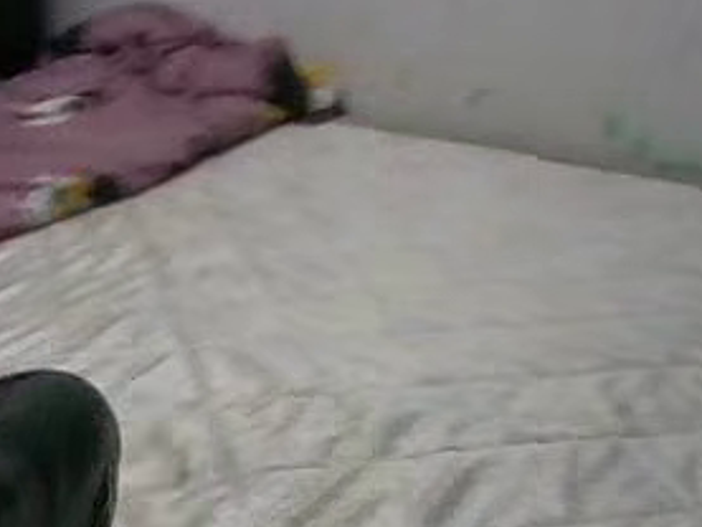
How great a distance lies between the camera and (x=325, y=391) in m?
0.773

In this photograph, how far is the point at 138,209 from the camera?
3.808 feet

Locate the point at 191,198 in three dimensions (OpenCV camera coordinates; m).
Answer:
(-0.181, -0.072, 1.193)

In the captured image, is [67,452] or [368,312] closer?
[67,452]

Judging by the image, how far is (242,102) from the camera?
145.2cm

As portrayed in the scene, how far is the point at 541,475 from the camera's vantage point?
2.216ft

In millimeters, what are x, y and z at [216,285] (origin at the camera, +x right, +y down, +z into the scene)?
(-124, 21, 964)

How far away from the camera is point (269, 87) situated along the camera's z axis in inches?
58.03

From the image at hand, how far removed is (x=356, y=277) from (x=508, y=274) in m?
0.149

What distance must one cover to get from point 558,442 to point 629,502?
81mm

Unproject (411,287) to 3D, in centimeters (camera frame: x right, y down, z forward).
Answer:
(5.8, 2.4, 96.7)

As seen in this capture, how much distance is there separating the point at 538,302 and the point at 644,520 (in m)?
0.338

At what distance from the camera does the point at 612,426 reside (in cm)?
73.6

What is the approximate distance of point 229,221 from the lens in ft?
3.684

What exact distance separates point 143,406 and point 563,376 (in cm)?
32.6

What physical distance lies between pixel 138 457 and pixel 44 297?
291mm

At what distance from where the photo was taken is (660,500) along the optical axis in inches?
25.63

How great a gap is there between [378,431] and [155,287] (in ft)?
1.059

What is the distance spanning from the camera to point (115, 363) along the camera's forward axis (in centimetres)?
81.2
